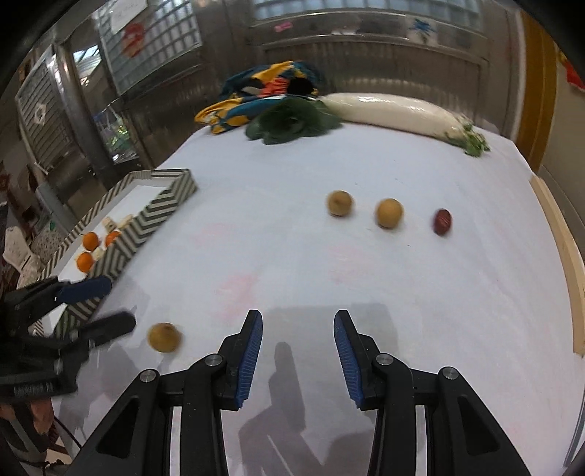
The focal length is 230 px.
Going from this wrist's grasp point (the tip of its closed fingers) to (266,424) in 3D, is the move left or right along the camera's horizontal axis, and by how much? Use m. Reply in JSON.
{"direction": "left", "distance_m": 0.018}

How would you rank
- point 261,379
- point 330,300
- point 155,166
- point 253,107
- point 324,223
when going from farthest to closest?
point 155,166 → point 253,107 → point 324,223 → point 330,300 → point 261,379

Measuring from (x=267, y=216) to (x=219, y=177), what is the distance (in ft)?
0.453

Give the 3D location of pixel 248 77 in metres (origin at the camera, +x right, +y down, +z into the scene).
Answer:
(-0.124, -0.499, 0.457)

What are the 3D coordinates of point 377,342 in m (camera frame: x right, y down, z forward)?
(0.055, 0.055, 0.136)

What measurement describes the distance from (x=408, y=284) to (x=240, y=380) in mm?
141

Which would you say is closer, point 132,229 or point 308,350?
point 308,350

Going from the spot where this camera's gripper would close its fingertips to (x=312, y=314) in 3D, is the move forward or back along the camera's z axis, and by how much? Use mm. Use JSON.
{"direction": "forward", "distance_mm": 28}

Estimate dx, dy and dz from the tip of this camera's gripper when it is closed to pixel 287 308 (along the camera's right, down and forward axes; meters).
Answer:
(-0.006, -0.001, 0.034)

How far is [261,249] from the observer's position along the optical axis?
20.4 centimetres

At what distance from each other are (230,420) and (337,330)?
0.093 m

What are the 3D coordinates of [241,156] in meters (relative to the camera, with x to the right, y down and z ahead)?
(-0.090, -0.176, 0.347)

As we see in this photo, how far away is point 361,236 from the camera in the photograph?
195 millimetres

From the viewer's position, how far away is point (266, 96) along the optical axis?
43.2 centimetres

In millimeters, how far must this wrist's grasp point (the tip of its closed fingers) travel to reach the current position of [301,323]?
26

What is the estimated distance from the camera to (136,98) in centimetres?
65.2

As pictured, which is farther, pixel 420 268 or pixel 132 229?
pixel 132 229

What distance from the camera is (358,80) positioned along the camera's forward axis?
0.446 meters

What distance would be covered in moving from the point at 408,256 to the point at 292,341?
117 millimetres

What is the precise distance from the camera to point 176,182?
0.262 m

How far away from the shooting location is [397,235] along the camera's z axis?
0.189m

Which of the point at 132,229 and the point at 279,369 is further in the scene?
the point at 132,229

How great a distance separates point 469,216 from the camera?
190 mm

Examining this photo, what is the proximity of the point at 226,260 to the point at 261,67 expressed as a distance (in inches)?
23.45

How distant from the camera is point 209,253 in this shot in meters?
0.212

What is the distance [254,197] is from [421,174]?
0.710 feet

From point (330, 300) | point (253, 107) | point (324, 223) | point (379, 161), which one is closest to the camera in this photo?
point (330, 300)
